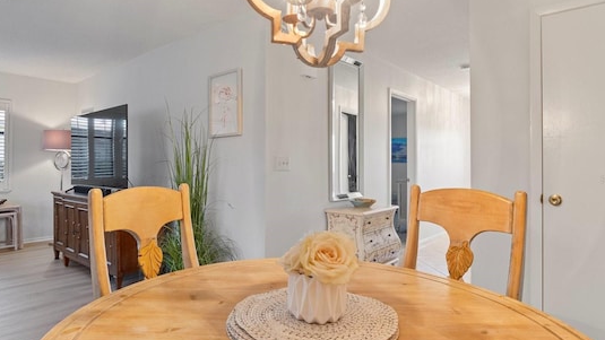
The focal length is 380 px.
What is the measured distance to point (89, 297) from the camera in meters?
2.94

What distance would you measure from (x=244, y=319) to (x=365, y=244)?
252 centimetres

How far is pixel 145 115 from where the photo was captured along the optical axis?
395 centimetres

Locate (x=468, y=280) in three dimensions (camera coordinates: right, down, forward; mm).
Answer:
(1465, 984, 3391)

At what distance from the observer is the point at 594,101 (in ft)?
6.66

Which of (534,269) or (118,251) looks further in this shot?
(118,251)

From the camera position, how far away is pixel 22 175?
4944 mm

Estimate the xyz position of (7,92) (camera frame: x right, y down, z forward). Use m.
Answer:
(-3.93, -1.04, 4.82)

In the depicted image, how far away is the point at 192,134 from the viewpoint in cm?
337

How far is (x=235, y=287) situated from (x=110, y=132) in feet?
10.8

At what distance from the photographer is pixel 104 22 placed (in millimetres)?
3087

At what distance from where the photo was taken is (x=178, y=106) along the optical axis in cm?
355

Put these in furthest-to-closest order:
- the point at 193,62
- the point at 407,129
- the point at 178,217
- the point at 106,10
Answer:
the point at 407,129
the point at 193,62
the point at 106,10
the point at 178,217

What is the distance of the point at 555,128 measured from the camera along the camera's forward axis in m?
2.12

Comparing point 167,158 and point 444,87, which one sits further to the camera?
point 444,87

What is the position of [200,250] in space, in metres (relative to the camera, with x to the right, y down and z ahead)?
(-0.81, 0.64, 2.91)

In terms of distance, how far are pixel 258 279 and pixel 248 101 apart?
2.02 metres

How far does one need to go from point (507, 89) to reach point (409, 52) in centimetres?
188

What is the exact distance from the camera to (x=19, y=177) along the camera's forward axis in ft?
16.2

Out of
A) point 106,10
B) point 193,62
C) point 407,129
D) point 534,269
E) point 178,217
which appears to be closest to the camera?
point 178,217

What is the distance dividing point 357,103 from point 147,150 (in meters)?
2.26

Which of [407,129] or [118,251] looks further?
[407,129]

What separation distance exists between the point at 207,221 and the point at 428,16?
2.46 metres
